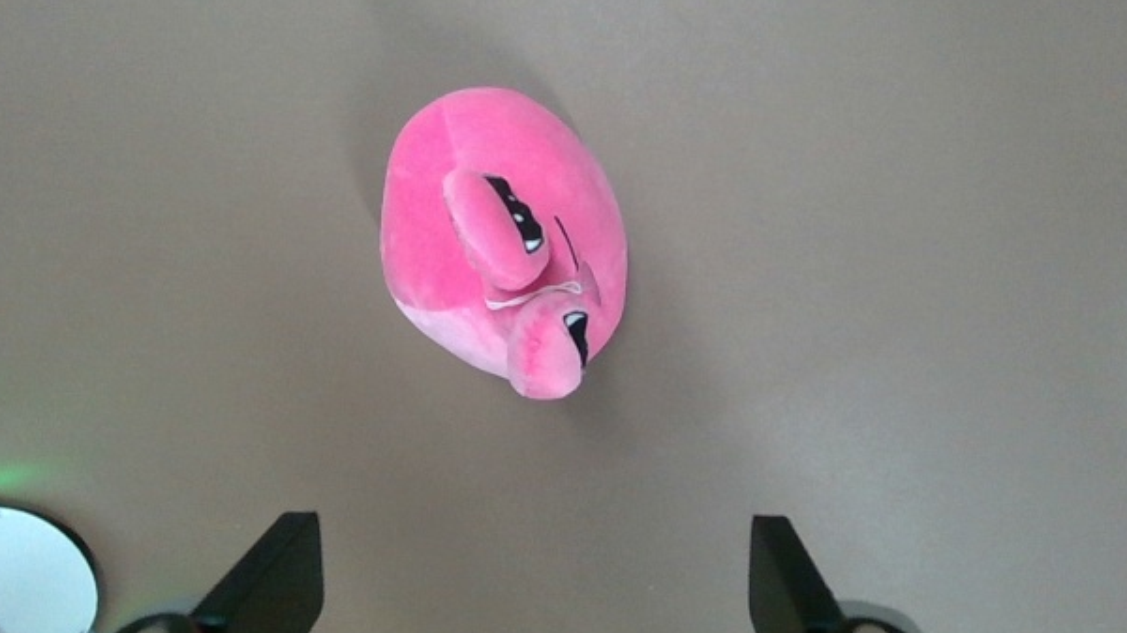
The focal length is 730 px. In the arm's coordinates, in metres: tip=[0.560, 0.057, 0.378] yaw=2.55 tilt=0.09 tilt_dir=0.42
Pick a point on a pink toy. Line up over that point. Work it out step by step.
Pink toy: at (504, 239)
Where the gripper would land: (581, 344)
Offset right in the picture ≈ -0.032 m
Offset up in the picture ≈ 0.055 m
Picture right, in the arm's axes = (cos(yaw), sin(yaw)) = (cos(2.55), sin(2.55)) = (-0.830, 0.558)
Picture up, in the arm's axes = (-sin(yaw), cos(yaw)) = (-0.558, -0.830)
Move = offset right × picture right + offset up × picture up = -0.032 × (-0.830, 0.558) + 0.055 × (-0.558, -0.830) = (-0.004, -0.064) m
Target = tip + move = (0.560, 0.057) + (-0.004, -0.064) = (0.556, -0.007) m
Length of the move = √((-0.004)² + (-0.064)²) = 0.064 m
Lined up already (within 0.02 m)? 0.064 ≥ 0.02, so no
